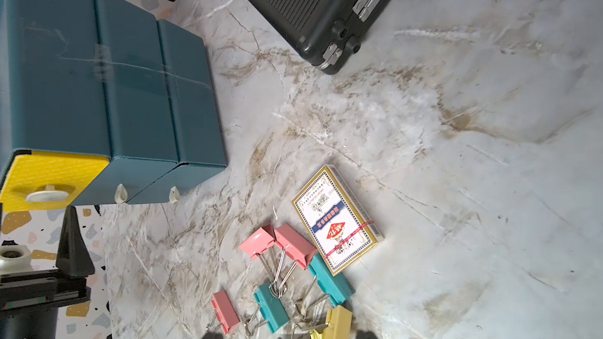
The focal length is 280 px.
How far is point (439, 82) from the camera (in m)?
0.233
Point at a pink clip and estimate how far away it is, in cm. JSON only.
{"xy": [300, 250], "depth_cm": 30.3}
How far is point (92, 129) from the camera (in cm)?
28.0
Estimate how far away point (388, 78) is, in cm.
26.0
